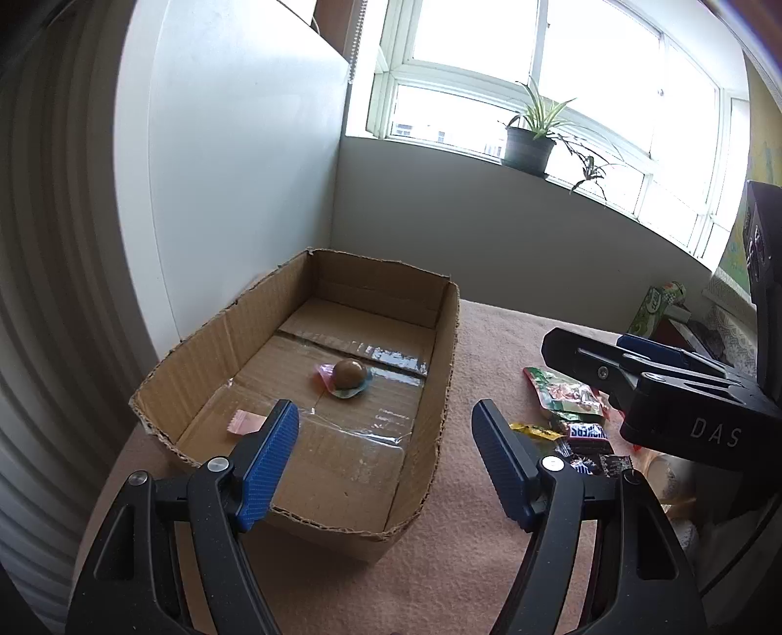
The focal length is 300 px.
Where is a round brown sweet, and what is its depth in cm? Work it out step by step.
Pixel: (348, 373)
Edges: (332, 374), (366, 374)
Size in the image = 366 - 332 = 34 px
True size ~ 2.7 cm
Depth = focal length * true size / size in the image = 300 * 2.7 / 34 = 23.8 cm
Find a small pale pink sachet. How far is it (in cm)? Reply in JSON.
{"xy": [245, 422], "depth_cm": 18.7}
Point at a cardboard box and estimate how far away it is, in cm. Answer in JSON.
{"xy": [359, 473], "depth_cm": 17.7}
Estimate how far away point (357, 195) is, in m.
0.733
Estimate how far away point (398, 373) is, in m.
0.263
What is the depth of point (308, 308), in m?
0.321
